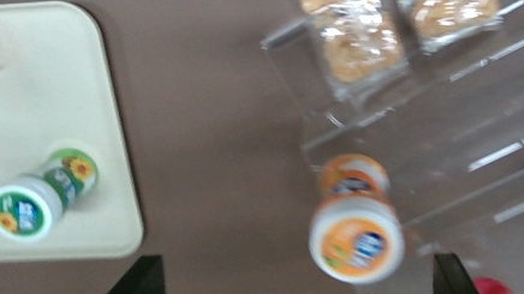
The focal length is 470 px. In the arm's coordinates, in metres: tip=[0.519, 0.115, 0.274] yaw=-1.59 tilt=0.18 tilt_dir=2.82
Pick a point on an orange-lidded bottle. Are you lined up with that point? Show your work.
Orange-lidded bottle: at (357, 239)
Spot straight below the gripper: (336, 80)
Offset right in the picture ≈ 0.017 m
Offset up in the picture ≈ -0.069 m
Picture right, in the arm's axes = (cos(yaw), sin(yaw)) = (cos(-1.59), sin(-1.59)) = (-0.019, -1.000)
Picture up, in the arm's axes = (-sin(yaw), cos(yaw)) = (1.000, -0.019)
Move = offset right × picture right + offset up × picture up = 0.017 × (-0.019, -1.000) + (-0.069) × (1.000, -0.019) = (-0.069, -0.016) m
Goal = tip + move = (0.519, 0.115) + (-0.069, -0.016) = (0.450, 0.099) m
Length of the move = √((-0.069)² + (-0.016)²) = 0.071 m
Lined up (within 0.02 m)? 0.071 ≥ 0.02, so no
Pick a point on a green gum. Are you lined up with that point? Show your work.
Green gum: at (31, 201)
Spot straight below the gripper: (336, 80)
Offset right in the picture ≈ -0.260 m
Offset up in the picture ≈ -0.097 m
Picture right, in the arm's axes = (cos(yaw), sin(yaw)) = (cos(-1.59), sin(-1.59)) = (-0.019, -1.000)
Picture up, in the arm's axes = (-sin(yaw), cos(yaw)) = (1.000, -0.019)
Move = offset right × picture right + offset up × picture up = -0.260 × (-0.019, -1.000) + (-0.097) × (1.000, -0.019) = (-0.092, 0.262) m
Goal = tip + move = (0.519, 0.115) + (-0.092, 0.262) = (0.427, 0.377) m
Length of the move = √((-0.092)² + 0.262²) = 0.278 m
Lined up (within 0.02 m)? 0.278 ≥ 0.02, so no
